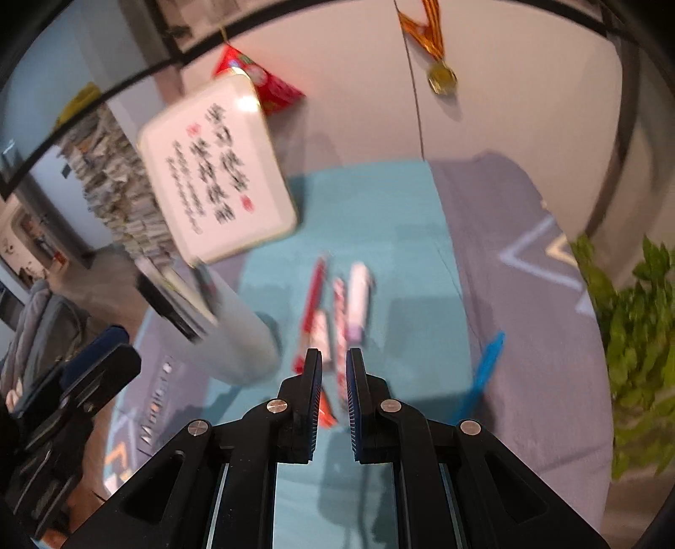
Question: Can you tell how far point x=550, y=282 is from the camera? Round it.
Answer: Around 0.20 m

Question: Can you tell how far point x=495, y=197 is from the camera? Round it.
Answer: Around 0.28 m

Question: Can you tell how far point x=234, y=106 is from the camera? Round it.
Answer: Around 0.25 m

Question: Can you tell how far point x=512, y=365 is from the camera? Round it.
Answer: Around 0.17 m

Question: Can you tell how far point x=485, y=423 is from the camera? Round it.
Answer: Around 0.16 m

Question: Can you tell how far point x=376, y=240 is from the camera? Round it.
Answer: Around 0.29 m

